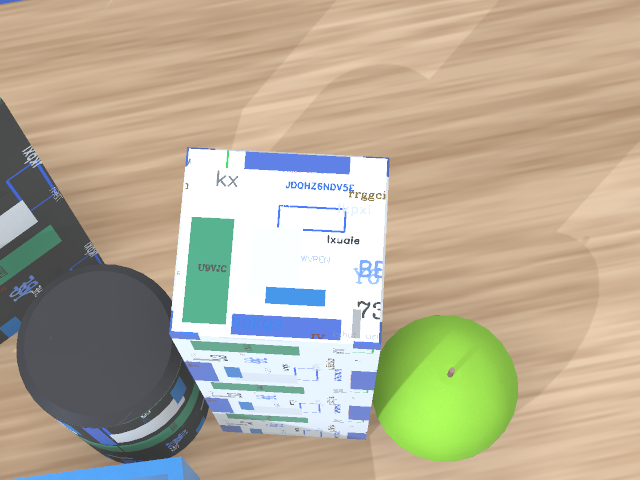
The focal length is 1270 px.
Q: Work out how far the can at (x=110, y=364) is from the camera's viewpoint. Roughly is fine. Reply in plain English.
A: The z-distance from the camera to the can at (x=110, y=364) is 49 cm.
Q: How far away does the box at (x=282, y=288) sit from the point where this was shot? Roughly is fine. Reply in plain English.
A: The range from the camera to the box at (x=282, y=288) is 41 cm.
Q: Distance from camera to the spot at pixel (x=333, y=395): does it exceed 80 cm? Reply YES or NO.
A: NO
